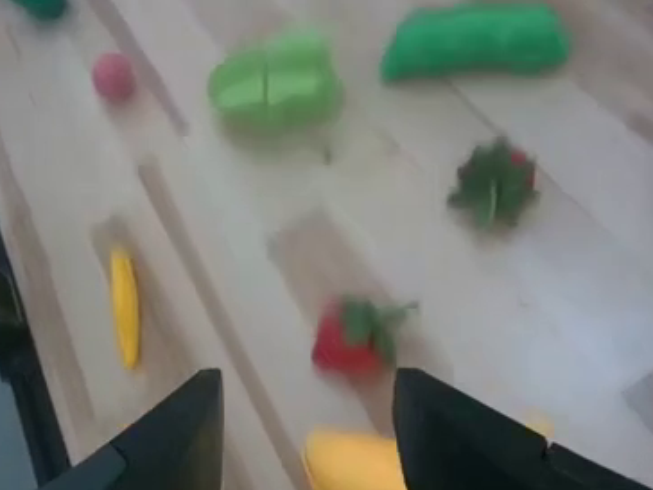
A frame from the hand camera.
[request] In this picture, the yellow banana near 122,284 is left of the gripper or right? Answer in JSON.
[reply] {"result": "left"}
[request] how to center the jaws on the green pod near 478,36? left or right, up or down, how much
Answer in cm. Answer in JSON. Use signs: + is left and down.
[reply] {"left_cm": -10.2, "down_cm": -7.3}
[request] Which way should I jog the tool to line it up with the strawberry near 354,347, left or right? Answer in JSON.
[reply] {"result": "right"}
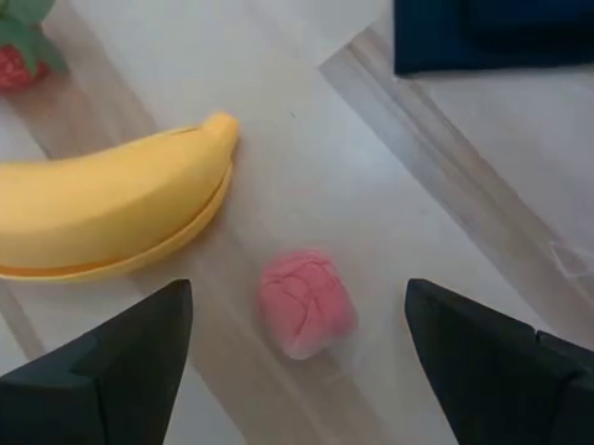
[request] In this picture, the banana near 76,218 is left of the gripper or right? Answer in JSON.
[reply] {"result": "left"}
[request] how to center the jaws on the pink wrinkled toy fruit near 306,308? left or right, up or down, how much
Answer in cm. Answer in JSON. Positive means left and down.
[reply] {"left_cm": -0.2, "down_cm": 0.7}
